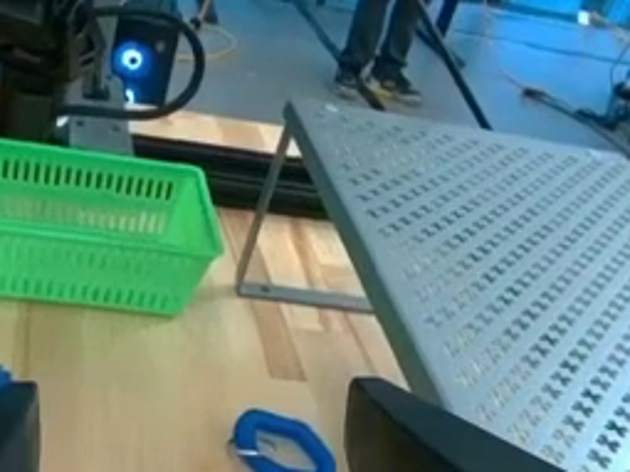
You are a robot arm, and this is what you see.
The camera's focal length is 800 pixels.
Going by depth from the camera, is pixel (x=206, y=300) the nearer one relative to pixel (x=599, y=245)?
no

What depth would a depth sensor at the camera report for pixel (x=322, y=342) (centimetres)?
52.1 centimeters

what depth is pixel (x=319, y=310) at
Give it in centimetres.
55.3 centimeters

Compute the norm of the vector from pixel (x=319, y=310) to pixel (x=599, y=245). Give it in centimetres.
18.9 centimeters

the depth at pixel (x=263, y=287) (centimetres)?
55.1 centimeters

